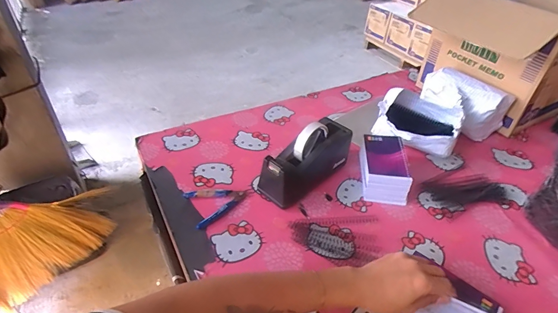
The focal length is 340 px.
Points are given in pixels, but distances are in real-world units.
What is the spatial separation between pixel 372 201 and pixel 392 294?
10.35 inches

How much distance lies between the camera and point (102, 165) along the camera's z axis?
2035 mm

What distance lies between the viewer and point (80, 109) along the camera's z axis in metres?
2.53

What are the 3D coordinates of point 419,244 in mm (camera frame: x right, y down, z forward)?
(249, 156, 610)

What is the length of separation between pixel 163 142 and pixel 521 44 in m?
0.93

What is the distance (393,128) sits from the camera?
78.6 cm

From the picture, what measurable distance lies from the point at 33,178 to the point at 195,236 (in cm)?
140.0

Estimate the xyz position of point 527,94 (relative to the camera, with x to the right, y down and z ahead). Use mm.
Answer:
(585, -146, 809)

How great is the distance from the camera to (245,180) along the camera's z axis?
71.7 cm

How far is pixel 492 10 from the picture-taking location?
0.87 meters

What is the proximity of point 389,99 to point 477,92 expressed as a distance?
0.721 ft

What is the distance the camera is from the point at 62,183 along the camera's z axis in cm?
143.1

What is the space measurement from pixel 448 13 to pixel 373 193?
22.37 inches

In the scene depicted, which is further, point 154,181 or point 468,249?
point 154,181

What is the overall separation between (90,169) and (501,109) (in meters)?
2.03

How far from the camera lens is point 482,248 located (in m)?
0.61

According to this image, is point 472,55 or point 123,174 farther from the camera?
point 123,174

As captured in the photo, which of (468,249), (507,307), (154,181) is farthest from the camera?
(154,181)

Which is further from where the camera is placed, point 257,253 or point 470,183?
point 470,183

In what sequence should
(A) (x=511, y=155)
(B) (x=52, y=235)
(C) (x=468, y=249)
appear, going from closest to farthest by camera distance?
(C) (x=468, y=249), (A) (x=511, y=155), (B) (x=52, y=235)

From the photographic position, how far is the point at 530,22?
85.5 cm

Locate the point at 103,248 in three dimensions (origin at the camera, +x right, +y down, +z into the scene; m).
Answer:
(-0.833, 0.434, 1.623)

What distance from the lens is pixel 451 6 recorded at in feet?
2.93
